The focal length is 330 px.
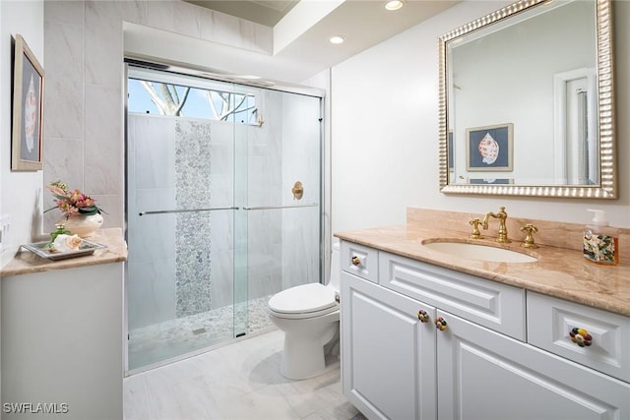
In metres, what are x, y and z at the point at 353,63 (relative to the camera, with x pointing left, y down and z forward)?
(-0.29, -1.09, 2.45)

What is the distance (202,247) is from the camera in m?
2.62

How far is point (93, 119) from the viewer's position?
1.87 m

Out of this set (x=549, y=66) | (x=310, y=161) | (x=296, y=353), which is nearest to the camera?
(x=549, y=66)

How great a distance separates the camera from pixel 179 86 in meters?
2.43

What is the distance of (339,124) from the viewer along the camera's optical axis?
264 cm

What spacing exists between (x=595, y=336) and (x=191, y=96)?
8.64ft

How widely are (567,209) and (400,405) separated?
1067 mm

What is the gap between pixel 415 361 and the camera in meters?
1.27

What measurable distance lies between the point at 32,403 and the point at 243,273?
1.51m

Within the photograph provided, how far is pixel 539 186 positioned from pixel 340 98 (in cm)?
162

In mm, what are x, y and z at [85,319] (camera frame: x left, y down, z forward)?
(890, 423, 1273)

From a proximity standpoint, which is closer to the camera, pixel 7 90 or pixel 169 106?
pixel 7 90

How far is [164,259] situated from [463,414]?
2190mm

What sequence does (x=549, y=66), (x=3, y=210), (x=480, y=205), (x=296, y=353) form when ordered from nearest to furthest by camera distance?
(x=3, y=210) < (x=549, y=66) < (x=480, y=205) < (x=296, y=353)

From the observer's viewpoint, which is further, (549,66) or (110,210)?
(110,210)

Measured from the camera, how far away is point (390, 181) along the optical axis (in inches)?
85.8

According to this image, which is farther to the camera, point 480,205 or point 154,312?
point 154,312

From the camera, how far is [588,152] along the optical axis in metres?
1.29

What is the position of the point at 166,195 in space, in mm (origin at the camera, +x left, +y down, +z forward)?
(1106, -110, 2457)

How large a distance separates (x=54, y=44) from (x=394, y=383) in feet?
7.82

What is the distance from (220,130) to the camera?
2.55 metres

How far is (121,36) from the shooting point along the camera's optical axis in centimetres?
193
